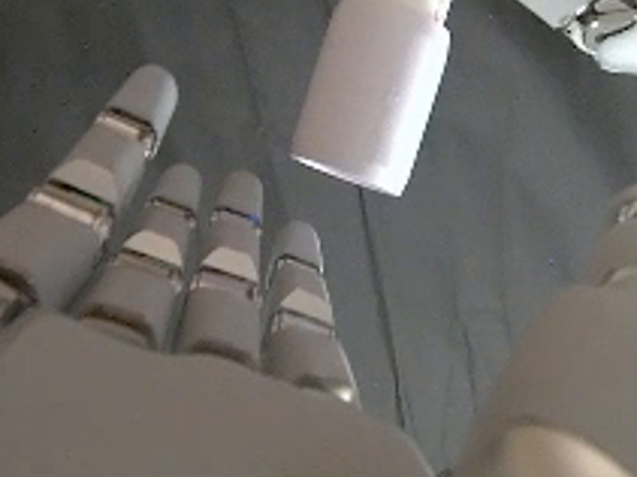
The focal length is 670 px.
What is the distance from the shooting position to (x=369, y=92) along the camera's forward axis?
176 mm

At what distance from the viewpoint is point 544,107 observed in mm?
739

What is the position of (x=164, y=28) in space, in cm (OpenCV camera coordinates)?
(-13.3, -16.8, 56.7)

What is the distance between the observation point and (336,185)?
0.674 m

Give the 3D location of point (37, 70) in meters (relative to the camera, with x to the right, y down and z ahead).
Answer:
(-0.232, -0.129, 0.543)

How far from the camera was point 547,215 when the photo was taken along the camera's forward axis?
2.578 ft

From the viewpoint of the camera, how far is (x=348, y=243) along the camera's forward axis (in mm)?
700

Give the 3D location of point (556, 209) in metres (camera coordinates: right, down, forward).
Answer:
(0.278, -0.033, 0.788)

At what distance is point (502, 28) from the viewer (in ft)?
2.263

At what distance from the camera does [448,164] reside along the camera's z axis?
0.715 metres

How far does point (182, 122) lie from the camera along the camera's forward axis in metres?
0.599

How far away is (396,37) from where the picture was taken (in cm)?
17.5
